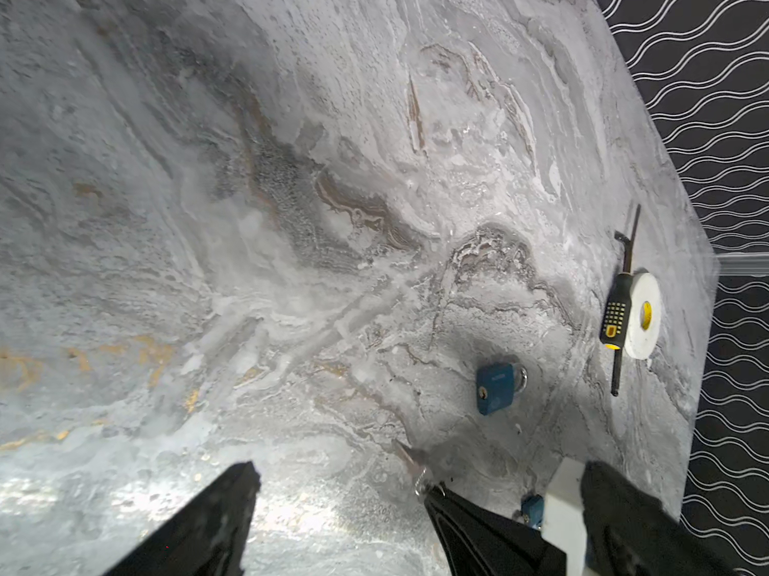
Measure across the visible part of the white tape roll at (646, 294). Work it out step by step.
Real size: about 11.9 cm
Opposite edges: (639, 358), (650, 274)
Size in pixels = sqrt((650 - 639)^2 + (358 - 274)^2) = 85 px
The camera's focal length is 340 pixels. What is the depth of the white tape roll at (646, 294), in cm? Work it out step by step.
Distance from the camera = focal length * real size / size in pixels = 340 * 11.9 / 85 = 47.6 cm
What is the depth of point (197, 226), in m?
0.175
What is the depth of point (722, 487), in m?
0.669
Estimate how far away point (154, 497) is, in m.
0.169
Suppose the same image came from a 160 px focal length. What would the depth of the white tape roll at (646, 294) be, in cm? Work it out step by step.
Distance from the camera = focal length * real size / size in pixels = 160 * 11.9 / 85 = 22.4 cm
